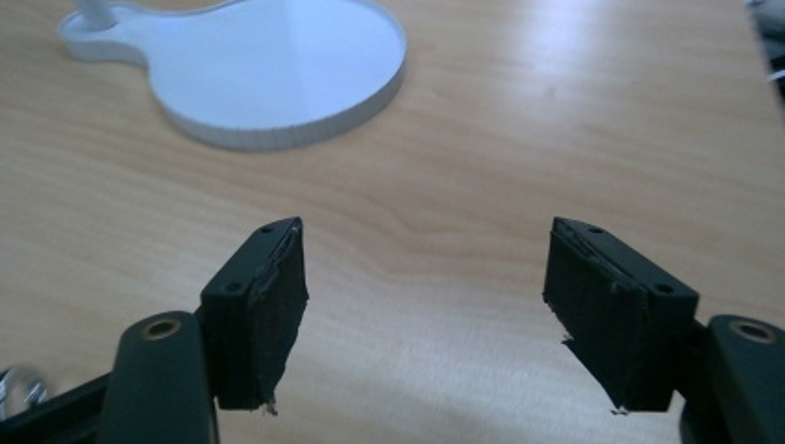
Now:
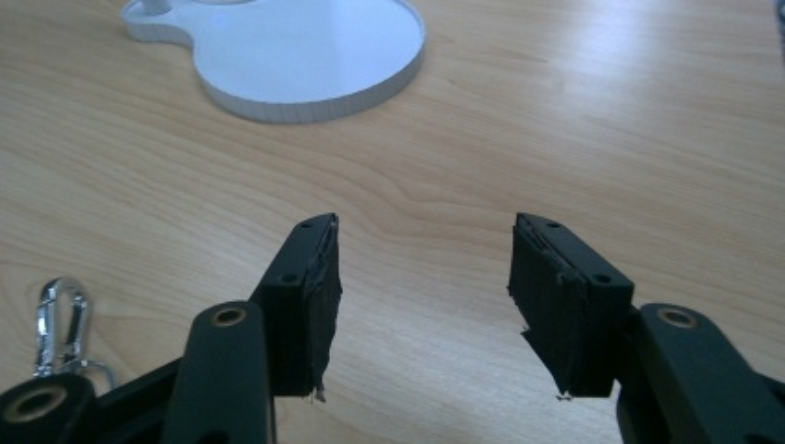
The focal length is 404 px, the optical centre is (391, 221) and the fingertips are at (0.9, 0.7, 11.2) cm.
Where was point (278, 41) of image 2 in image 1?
[244, 56]
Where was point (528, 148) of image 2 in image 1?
[529, 164]
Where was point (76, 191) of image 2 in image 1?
[23, 246]
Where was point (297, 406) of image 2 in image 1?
out of view
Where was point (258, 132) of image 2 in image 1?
[232, 162]
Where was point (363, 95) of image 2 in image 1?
[349, 114]
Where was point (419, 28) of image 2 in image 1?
[398, 36]
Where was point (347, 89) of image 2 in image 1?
[328, 109]
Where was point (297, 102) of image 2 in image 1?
[275, 125]
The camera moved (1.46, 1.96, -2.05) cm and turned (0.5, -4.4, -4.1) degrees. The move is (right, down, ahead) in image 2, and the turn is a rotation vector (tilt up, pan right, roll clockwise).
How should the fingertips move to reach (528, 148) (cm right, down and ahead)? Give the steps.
In image 1: (529, 164)
Lens distortion: small
Corrected for the turn = (529, 164) rotated by (-0.5, 4.4, 4.1) degrees = (568, 177)
Shift in x = 568 − 528 = 40 px
Pixels from centre = 568 − 391 = 177 px
Depth = (focal length × move right − pixels from centre × move ahead) ÷ shift = (404 × 1.46 − 177 × (-2.05)) ÷ 40 = (589.84 − (-362.85)) ÷ 40 = 952.69 ÷ 40 = 23.8 cm
Right of the camera = (x − centre x) × depth ÷ focal length = (528 − 391) × 23.8 ÷ 404 = 8.1 cm
Down from the camera = (y − centre y) × depth ÷ focal length = (148 − 221) × 23.8 ÷ 404 = -4.3 cm
Offset = (right, down, depth) − fingertips = (8.1, -4.3, 23.8) − (0.9, 0.7, 11.2) = (7.2, -5.0, 12.6) cm
If I closed now, would that point be between the fingertips? no
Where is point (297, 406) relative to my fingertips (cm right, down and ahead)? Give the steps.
In image 1: out of view, so can't triangulate
Depth ≈ 15.5 cm
Right of the camera = (x − centre x) × depth ÷ focal length = (297 − 391) × 15.5 ÷ 404 = -3.6 cm
Down from the camera = (y − centre y) × depth ÷ focal length = (406 − 221) × 15.5 ÷ 404 = 7.1 cm
Offset = (right, down, depth) − fingertips = (-3.6, 7.1, 15.5) − (0.9, 0.7, 11.2) = (-4.5, 6.4, 4.3) cm
If I closed now, would that point be between the fingertips? no
